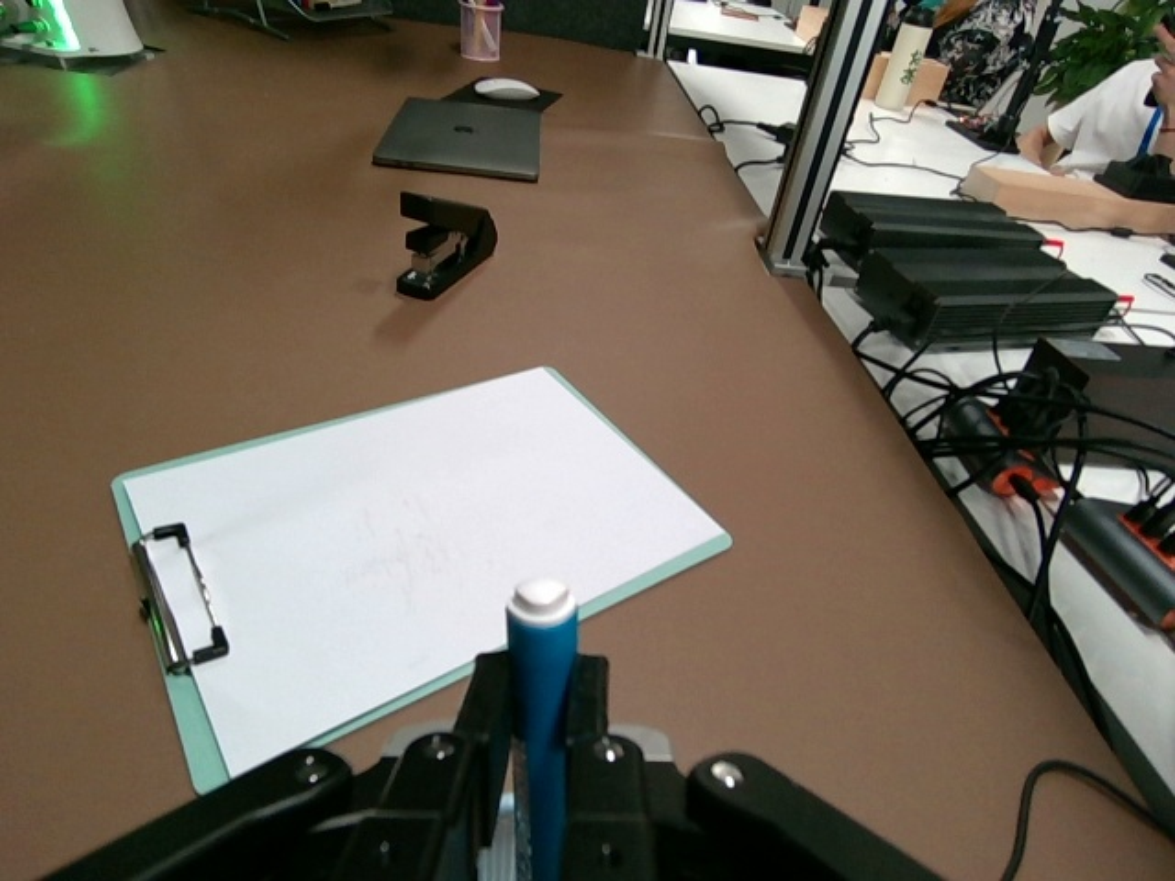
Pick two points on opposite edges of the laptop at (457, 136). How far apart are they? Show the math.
Real span ≈ 20.6 cm
Edges: (389, 130), (538, 145)
Span in pixels = sqrt((538 - 389)^2 + (145 - 130)^2) = 150 px
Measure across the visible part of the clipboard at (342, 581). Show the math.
Real span ≈ 30.8 cm
Edges: (154, 635), (677, 486)
Span in pixels = sqrt((677 - 154)^2 + (635 - 486)^2) = 544 px
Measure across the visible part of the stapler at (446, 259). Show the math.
Real span ≈ 8.0 cm
Edges: (445, 291), (449, 201)
Span in pixels = sqrt((449 - 445)^2 + (291 - 201)^2) = 90 px
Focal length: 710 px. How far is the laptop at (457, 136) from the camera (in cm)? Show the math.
Distance from the camera = focal length * real span / span in pixels = 710 * 20.6 / 150 = 97.5 cm
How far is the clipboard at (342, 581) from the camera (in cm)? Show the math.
Distance from the camera = focal length * real span / span in pixels = 710 * 30.8 / 544 = 40.2 cm
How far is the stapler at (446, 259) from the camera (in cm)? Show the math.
Distance from the camera = focal length * real span / span in pixels = 710 * 8.0 / 90 = 63.1 cm
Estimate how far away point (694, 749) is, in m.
0.334
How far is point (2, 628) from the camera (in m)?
0.334
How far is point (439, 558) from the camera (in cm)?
40.1
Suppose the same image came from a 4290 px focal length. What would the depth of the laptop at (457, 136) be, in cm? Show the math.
Distance from the camera = focal length * real span / span in pixels = 4290 * 20.6 / 150 = 589.2 cm
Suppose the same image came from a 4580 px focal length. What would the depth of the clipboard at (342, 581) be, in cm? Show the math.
Distance from the camera = focal length * real span / span in pixels = 4580 * 30.8 / 544 = 259.3 cm
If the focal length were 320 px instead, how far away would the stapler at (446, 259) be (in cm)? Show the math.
Distance from the camera = focal length * real span / span in pixels = 320 * 8.0 / 90 = 28.4 cm
